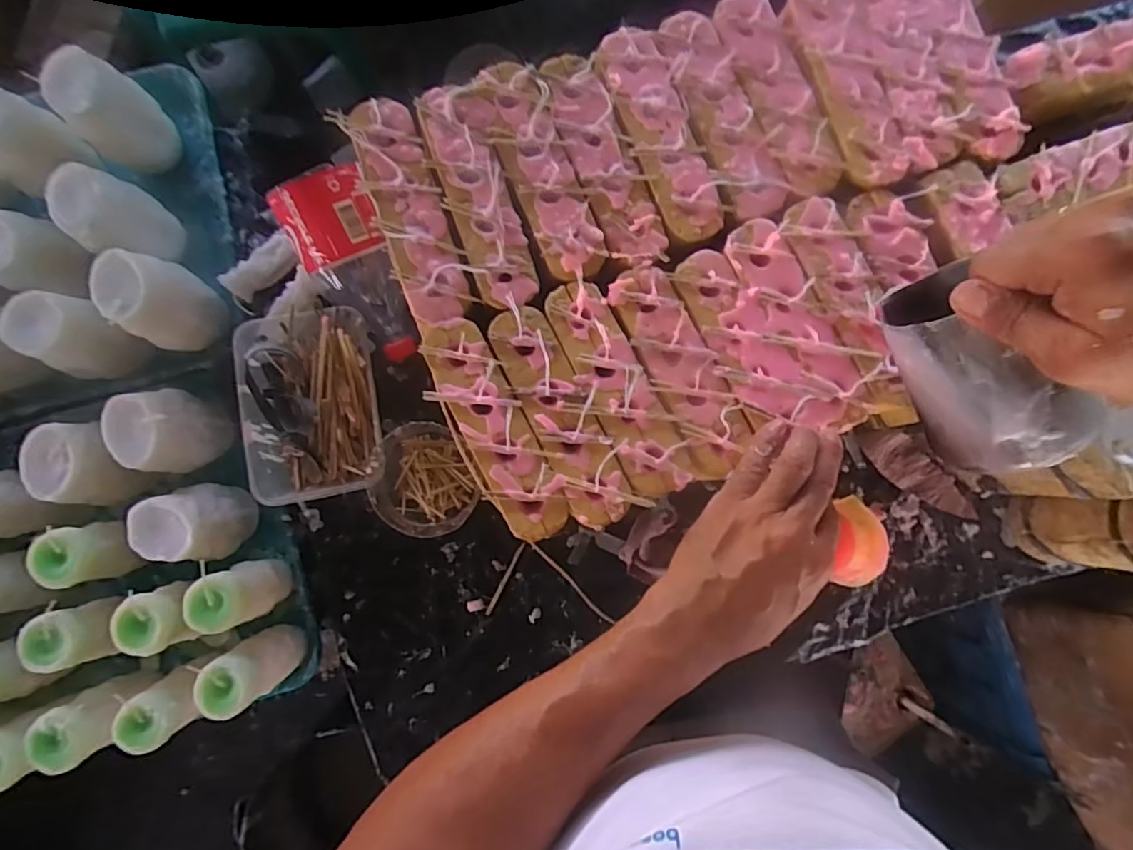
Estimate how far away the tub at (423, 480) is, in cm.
54.9
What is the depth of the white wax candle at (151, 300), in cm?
55.8
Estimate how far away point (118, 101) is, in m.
0.534
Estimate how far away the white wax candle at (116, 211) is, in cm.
56.0
